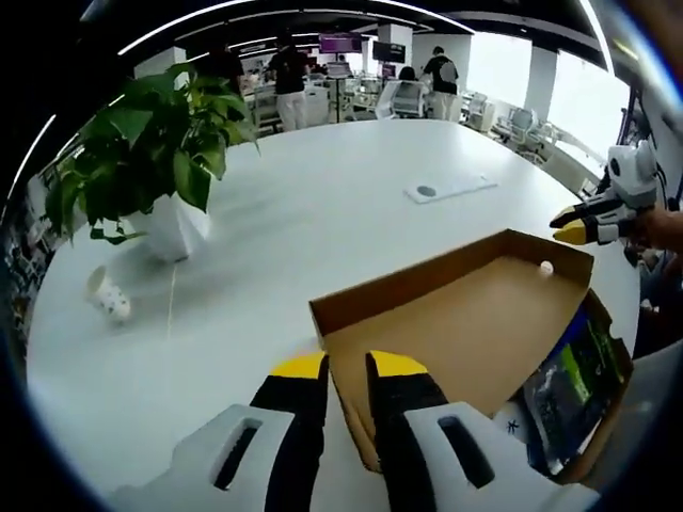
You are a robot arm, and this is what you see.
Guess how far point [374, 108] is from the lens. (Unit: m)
2.100 m.

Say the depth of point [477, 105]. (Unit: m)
3.182 m.

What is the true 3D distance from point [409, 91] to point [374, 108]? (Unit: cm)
85.4 cm.

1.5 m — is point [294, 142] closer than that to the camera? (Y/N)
Y.

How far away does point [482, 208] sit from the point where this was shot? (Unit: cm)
39.6 cm.

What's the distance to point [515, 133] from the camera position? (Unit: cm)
264.7 cm.

